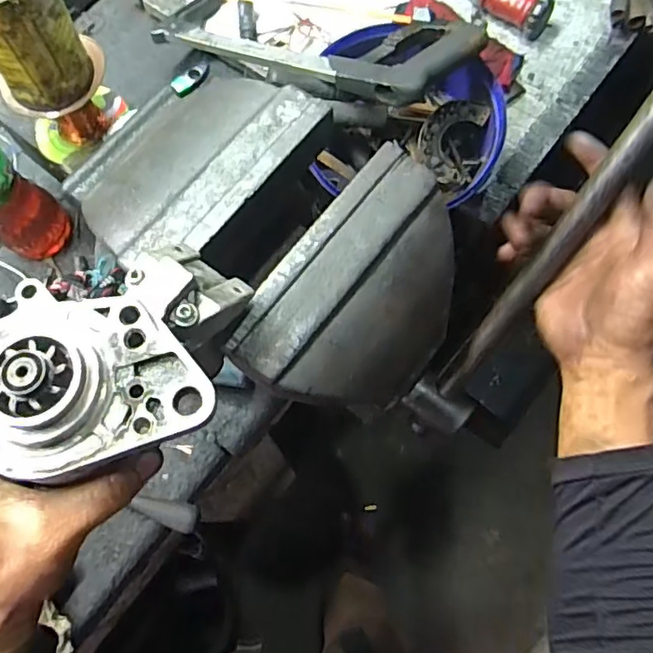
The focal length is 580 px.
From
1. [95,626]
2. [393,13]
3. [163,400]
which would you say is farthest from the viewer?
[393,13]

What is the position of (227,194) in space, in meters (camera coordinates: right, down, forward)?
(-0.074, -0.098, 0.416)

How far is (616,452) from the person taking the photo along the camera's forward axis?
395 mm

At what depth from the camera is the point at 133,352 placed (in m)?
0.288

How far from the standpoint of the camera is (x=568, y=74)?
75.4 centimetres

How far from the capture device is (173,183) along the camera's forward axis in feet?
1.412

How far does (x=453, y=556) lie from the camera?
4.663ft

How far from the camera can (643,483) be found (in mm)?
391

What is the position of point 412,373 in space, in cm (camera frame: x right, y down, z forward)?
(7.2, 3.8, 49.9)

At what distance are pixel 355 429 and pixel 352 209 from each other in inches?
43.58

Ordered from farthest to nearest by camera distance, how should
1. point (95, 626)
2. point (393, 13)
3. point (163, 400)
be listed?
point (393, 13) > point (95, 626) > point (163, 400)

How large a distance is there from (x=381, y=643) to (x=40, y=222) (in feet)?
2.154

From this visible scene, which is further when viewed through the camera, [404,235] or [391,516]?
[391,516]

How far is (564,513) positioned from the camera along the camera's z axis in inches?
16.24

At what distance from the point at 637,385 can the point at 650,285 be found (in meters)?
0.069

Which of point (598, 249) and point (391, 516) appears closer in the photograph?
point (598, 249)

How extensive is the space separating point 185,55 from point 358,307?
61.1cm

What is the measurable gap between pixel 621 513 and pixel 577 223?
19.6 centimetres

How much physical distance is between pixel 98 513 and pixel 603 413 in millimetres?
322

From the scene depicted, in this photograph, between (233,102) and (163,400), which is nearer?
(163,400)

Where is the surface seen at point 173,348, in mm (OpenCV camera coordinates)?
(-78, 10, 290)

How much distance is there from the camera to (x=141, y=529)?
0.610 meters

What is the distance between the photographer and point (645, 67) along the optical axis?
1863mm
